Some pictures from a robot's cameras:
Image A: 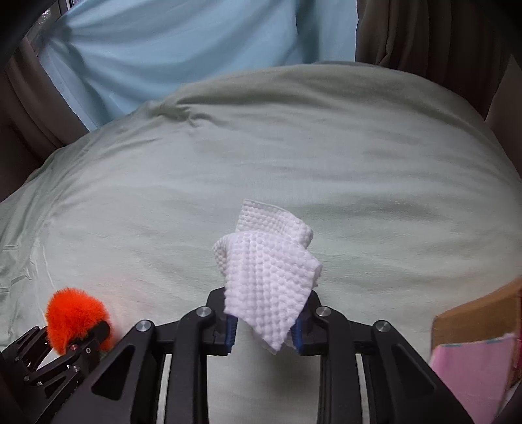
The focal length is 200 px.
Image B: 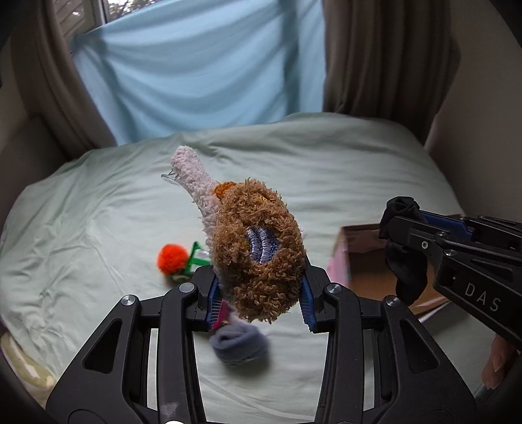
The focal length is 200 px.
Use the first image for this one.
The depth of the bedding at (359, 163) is nineteen centimetres.
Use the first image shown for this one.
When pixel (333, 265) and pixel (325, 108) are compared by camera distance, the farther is pixel (325, 108).
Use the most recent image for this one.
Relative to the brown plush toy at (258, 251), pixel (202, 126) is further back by eighty-two centimetres.
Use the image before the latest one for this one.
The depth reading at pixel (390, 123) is twenty-one centimetres.
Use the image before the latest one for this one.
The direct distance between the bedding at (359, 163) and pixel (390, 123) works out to ten centimetres.
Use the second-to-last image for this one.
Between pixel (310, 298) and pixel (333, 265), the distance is six centimetres.
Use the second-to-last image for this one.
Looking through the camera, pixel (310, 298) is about nine centimetres away.
